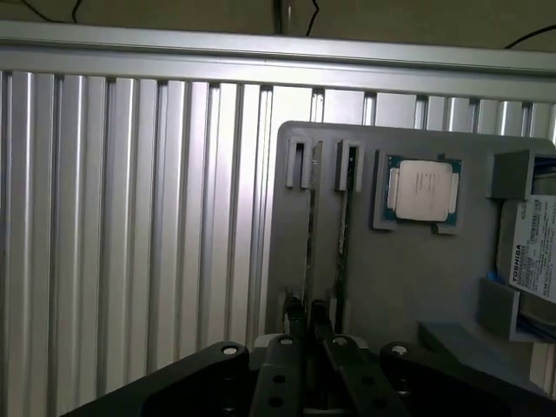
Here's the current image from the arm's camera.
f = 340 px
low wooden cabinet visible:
No
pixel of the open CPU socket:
Not in this picture
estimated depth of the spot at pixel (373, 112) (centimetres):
26
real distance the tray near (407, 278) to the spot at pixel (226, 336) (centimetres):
15
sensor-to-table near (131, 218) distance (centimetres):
27
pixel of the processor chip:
(423, 192)
